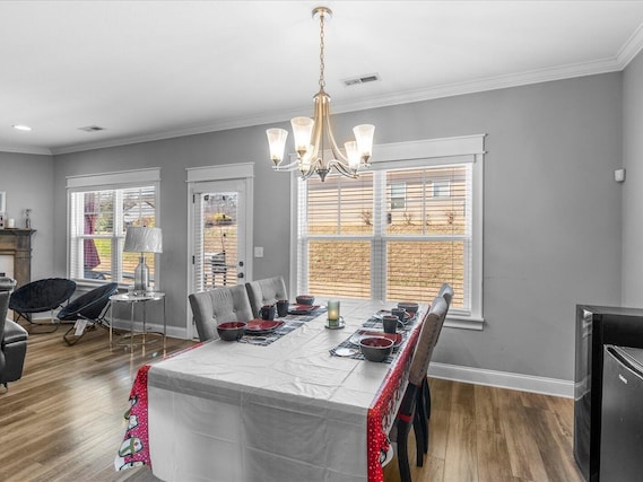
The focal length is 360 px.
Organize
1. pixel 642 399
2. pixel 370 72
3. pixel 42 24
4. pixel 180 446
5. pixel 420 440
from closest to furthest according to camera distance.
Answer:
pixel 642 399 → pixel 180 446 → pixel 420 440 → pixel 42 24 → pixel 370 72

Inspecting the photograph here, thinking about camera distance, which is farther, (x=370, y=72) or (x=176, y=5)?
(x=370, y=72)

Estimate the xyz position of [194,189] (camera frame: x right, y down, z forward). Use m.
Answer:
(-1.62, -0.67, 4.75)

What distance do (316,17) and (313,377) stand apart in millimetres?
2179

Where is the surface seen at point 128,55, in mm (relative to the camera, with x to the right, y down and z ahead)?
(-1522, -1466, 2947)

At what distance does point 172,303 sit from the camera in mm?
4930

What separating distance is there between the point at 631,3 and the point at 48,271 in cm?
775

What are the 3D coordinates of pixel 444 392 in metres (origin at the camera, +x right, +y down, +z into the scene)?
(1.07, 1.32, 3.12)

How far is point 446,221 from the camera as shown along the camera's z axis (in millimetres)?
3428

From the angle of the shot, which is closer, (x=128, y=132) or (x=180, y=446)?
(x=180, y=446)

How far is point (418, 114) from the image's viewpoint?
3.52 metres

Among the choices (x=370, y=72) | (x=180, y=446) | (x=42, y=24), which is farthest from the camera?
(x=370, y=72)

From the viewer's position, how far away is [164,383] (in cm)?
158

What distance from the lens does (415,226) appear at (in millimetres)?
3553

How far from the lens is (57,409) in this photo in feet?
9.44

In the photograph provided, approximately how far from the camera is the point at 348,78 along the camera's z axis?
10.7ft

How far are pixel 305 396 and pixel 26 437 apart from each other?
90.9 inches

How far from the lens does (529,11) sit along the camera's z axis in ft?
7.40

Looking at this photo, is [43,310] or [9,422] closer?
[9,422]

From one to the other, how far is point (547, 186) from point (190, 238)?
404 centimetres

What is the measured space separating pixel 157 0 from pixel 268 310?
201 centimetres

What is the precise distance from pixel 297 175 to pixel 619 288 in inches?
124

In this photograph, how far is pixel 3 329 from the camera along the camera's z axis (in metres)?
3.13
